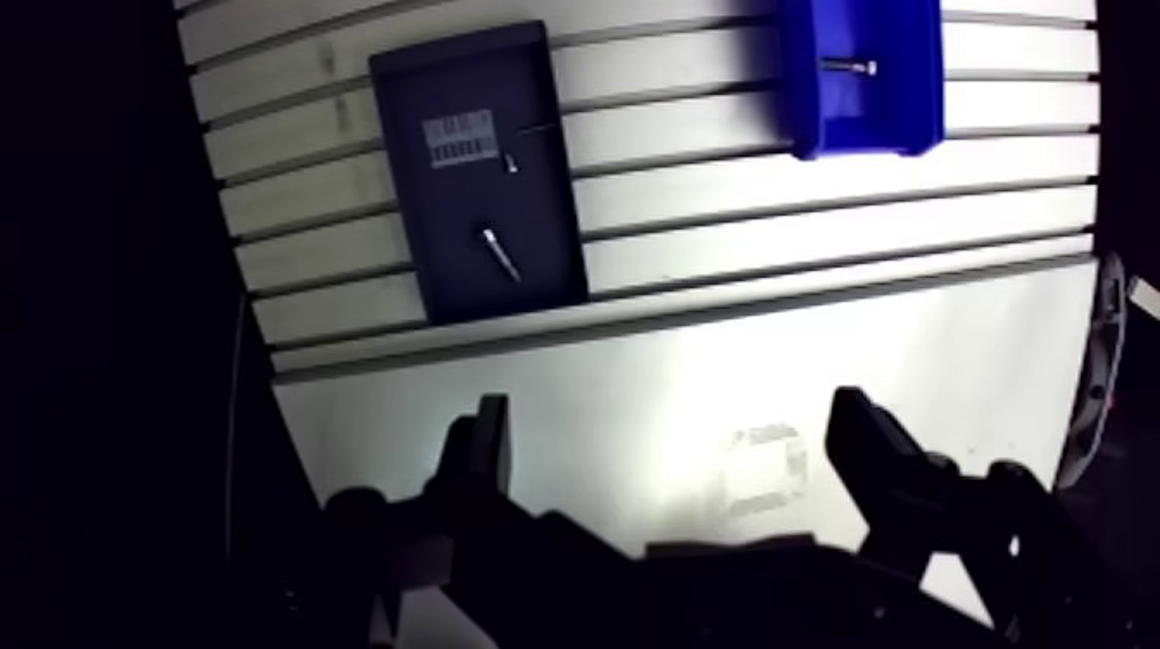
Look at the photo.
1. which way does the white label move in the image to get to the bolt, up or down?
down
2. Keeping the smooth plate at x=691, y=371 where it is, which way must the smaller fastener be moved to reach it, right or left?
right
3. Pretend the robot grabs the blue bin at x=813, y=107 and brings it to the smaller fastener. Does the gripper carry it left or right in the frame?
left
4. To reach the smooth plate at x=691, y=371, which way would the white label need to slide across the image, right or left?
right
5. Could you check if the bolt is to the left or right of the blue bin at x=813, y=107 in this image?
left
6. left or right: which way does the smooth plate at x=691, y=371 go to reach the dark rectangular tray at x=427, y=242?
left
